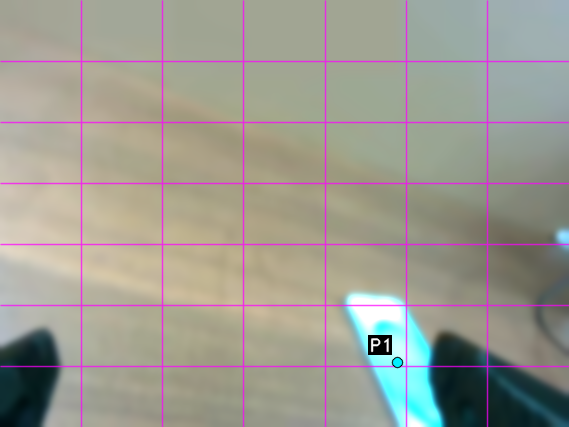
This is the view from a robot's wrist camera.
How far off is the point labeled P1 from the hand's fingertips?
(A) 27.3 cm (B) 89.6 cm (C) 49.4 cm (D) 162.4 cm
(A) 27.3 cm
